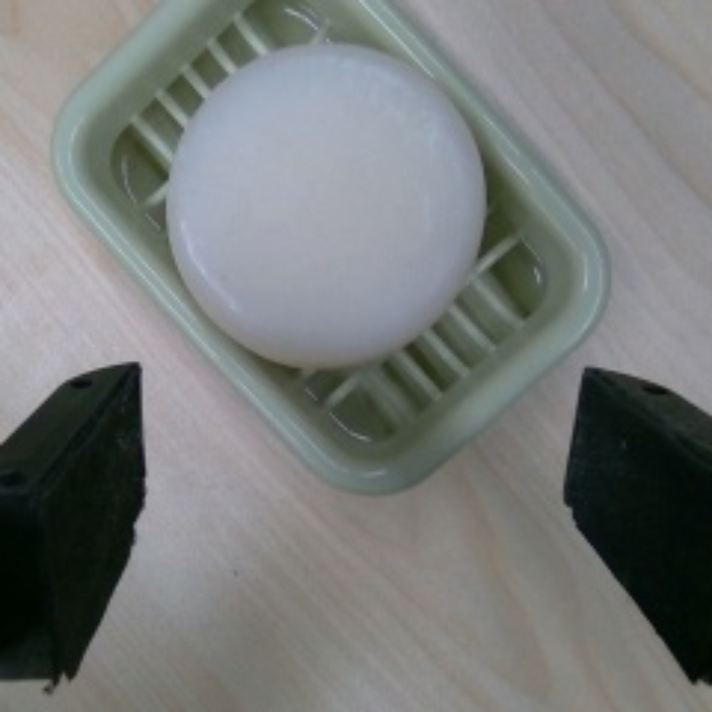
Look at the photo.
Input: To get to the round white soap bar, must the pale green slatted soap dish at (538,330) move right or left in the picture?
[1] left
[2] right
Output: [1] left
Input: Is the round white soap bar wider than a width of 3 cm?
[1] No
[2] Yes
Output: [2] Yes
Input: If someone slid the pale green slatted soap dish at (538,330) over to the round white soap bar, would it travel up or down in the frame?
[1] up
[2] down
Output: [1] up
